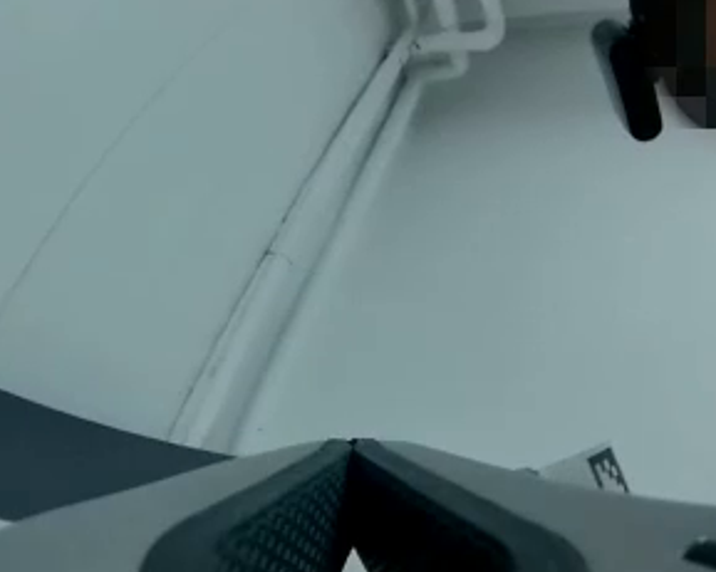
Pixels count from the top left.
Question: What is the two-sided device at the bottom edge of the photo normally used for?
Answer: It is normally used for gripping and picking up objects.

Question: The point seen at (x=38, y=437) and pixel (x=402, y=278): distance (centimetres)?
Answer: 105.3

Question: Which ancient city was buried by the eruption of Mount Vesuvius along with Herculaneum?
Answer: Pompeii

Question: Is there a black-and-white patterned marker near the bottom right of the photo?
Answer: Yes, a small patterned marker is partly visible there.

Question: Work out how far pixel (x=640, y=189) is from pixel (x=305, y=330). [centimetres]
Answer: 122.8

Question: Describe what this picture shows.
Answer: A gripper's grey fingers point toward a pale surface with white pipe-like strips running diagonally up to bent tubing, with a dark object at the top right.

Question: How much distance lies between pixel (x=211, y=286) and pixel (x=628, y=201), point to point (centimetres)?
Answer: 131.6

